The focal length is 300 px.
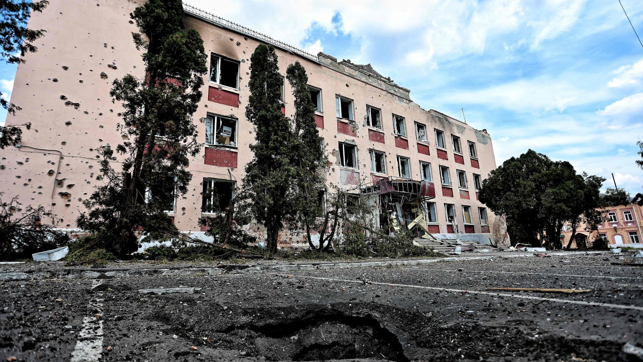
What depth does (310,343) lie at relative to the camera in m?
2.62

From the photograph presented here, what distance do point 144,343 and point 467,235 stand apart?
20552 millimetres

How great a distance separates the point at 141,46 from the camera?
35.7 ft

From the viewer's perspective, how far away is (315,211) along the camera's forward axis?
10.0 m

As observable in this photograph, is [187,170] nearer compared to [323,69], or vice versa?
[187,170]

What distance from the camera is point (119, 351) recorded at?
6.75 ft

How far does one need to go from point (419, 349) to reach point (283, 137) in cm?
901

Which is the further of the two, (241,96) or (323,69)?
(323,69)

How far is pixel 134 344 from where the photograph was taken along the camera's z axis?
2176mm

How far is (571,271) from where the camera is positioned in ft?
16.3

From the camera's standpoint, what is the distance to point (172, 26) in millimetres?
9445

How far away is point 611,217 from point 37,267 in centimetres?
6069

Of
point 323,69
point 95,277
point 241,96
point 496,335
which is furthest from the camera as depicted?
point 323,69

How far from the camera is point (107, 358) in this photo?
1.95 metres

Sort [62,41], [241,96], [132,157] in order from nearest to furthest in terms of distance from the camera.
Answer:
[132,157]
[62,41]
[241,96]

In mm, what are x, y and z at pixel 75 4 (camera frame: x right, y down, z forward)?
(-9093, -6523, 11125)

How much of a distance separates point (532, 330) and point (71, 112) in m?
13.3

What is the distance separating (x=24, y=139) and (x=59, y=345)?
10.8 metres

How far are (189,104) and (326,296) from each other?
25.2ft

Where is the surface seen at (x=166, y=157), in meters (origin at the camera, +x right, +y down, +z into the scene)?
(-4.51, -0.68, 8.73)

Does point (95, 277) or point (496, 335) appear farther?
point (95, 277)

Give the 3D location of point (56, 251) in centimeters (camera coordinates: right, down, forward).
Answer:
(-675, 181, 766)

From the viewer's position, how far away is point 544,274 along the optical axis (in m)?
4.66
